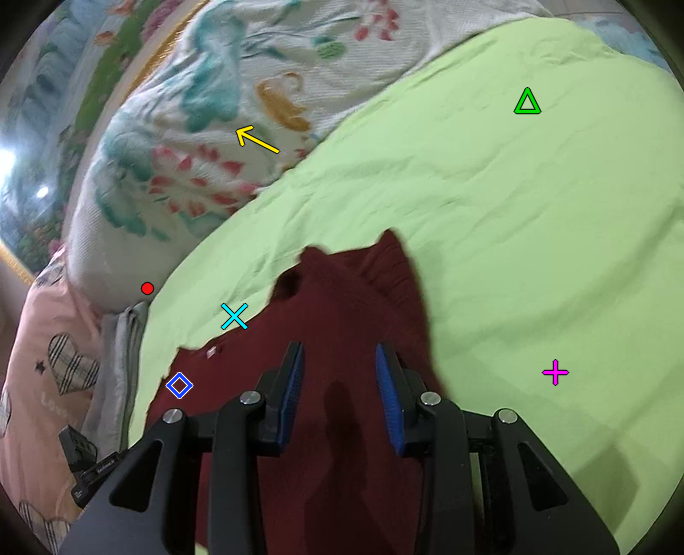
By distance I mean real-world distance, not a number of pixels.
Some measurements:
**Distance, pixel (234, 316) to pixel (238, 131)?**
32.1 cm

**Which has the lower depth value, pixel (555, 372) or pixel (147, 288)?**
Pixel (555, 372)

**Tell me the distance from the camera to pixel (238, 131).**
38.9 cm

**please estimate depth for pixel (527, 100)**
17.4 cm

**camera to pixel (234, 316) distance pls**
34.3 cm

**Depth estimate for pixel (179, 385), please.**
29.0 cm

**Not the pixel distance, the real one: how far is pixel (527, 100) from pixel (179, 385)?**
54.2 cm

